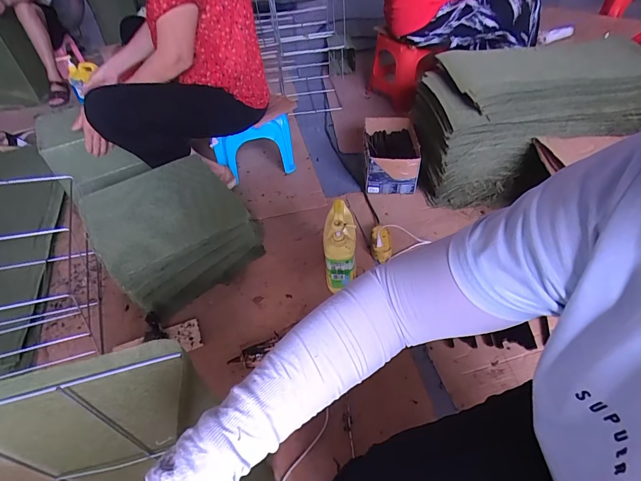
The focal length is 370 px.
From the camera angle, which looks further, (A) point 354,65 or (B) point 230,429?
(A) point 354,65

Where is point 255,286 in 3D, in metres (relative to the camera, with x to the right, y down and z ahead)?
(-0.174, 0.123, 0.972)

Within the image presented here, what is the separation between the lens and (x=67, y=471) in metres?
0.52

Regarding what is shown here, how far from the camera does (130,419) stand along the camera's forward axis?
1.493 ft

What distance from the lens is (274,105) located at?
123.8 centimetres

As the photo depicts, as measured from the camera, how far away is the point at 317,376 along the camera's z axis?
296mm

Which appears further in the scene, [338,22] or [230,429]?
[338,22]

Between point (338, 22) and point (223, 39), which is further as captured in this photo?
point (338, 22)

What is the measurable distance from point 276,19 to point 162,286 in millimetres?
1494

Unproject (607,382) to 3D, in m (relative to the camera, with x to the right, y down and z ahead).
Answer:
(0.186, 0.092, 0.237)

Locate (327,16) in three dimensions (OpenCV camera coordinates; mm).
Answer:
(39, -1184, 1942)

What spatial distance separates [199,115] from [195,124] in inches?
1.40

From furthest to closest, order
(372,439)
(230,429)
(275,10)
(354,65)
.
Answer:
(354,65) > (275,10) > (372,439) > (230,429)

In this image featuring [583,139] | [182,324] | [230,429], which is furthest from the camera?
[583,139]

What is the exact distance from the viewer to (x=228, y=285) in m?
1.00

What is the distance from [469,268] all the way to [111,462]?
1.868 ft

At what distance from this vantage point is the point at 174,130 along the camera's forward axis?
1.06 metres

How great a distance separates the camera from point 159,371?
41.5 cm

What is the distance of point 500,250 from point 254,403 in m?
0.21

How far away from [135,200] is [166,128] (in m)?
0.25

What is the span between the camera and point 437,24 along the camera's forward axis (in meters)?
1.40

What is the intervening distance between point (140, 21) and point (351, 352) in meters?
1.45

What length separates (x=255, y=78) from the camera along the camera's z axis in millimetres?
1110
